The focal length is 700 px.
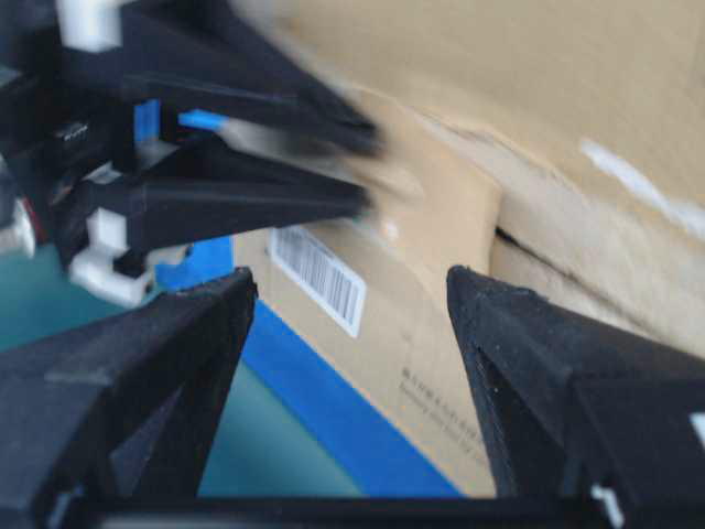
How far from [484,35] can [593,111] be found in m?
0.031

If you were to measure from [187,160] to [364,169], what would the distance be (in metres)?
0.061

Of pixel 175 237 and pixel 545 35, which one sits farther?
pixel 175 237

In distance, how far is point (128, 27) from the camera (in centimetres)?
17.7

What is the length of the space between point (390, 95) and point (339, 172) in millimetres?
38

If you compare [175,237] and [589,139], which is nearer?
[589,139]

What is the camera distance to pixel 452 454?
0.743ft

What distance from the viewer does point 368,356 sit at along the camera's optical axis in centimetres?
24.7

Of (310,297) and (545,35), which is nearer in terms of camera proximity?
(545,35)

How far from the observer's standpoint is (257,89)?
18.1 centimetres

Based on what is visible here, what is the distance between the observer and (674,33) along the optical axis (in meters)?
0.119

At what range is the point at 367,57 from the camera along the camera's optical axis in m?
0.186

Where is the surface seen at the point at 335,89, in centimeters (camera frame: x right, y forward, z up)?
(-0.1, 19.2, 4.7)

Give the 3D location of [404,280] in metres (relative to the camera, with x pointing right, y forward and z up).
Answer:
(0.019, 0.212, -0.006)

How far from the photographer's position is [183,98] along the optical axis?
0.183 metres

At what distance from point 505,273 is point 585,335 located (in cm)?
8.1

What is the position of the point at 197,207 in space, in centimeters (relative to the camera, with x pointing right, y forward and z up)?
(-4.1, 20.0, 1.5)

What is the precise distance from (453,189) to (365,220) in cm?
4.4

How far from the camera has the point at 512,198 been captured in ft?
0.539

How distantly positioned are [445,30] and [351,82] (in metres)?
0.040

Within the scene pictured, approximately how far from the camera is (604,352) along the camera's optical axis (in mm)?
88
